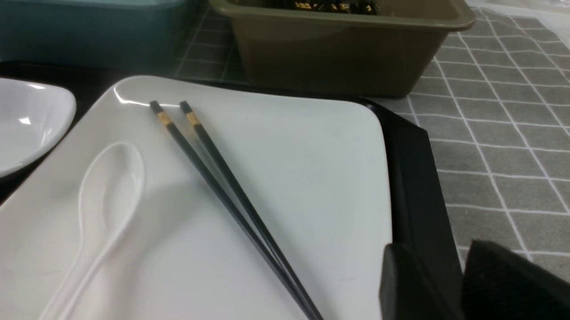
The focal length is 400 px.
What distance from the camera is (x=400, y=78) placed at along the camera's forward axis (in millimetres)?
388

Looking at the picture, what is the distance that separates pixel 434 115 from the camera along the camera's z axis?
39.0 cm

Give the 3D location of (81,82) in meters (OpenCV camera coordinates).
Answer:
(-0.202, -0.081, 0.387)

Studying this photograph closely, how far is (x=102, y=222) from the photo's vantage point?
27.6 cm

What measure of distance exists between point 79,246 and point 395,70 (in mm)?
295

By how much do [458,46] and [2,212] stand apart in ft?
1.632

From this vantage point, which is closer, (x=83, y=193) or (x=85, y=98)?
(x=83, y=193)

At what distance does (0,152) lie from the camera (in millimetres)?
313

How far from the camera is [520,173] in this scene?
33.6 centimetres

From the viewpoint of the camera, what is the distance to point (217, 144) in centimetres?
33.7

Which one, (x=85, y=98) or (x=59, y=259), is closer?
(x=59, y=259)

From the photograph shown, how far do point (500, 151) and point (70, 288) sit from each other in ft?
1.130

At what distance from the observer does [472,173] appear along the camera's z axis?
1.094ft

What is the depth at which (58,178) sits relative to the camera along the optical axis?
0.299 meters

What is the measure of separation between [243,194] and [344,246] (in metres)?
0.082

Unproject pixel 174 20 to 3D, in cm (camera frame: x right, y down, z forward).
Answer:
(-11.1, -13.7, 37.9)

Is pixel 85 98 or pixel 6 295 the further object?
pixel 85 98
